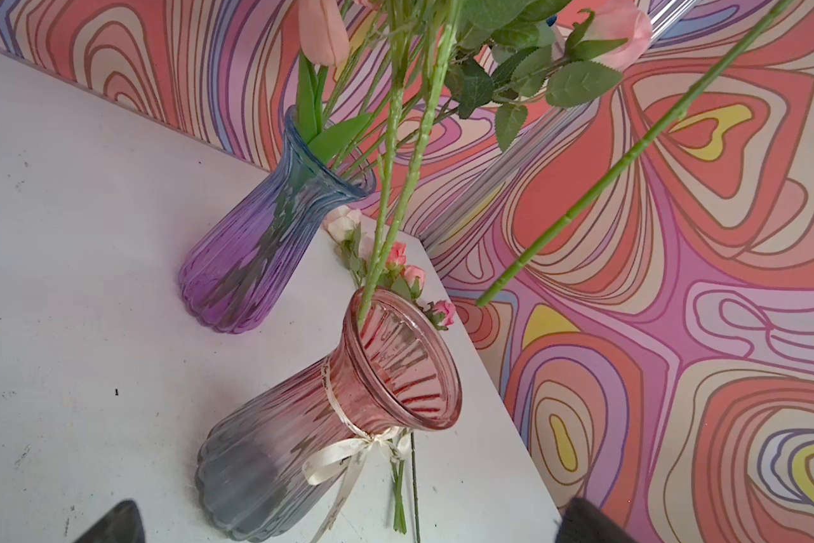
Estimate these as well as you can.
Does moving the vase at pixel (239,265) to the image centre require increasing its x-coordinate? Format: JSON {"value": "yes"}
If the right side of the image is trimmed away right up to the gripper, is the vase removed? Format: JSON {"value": "no"}
